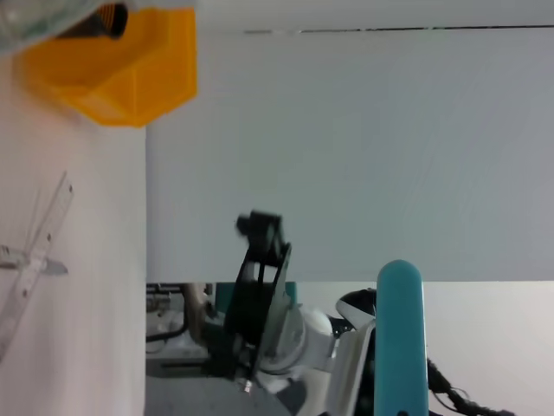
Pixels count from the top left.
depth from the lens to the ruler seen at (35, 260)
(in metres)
~0.405 m
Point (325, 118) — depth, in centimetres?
~84.5 cm
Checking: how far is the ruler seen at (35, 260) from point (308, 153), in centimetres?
~51.5 cm
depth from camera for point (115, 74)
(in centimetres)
~40.1 cm
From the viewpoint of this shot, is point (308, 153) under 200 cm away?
Yes
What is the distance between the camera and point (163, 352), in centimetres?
~203.6 cm
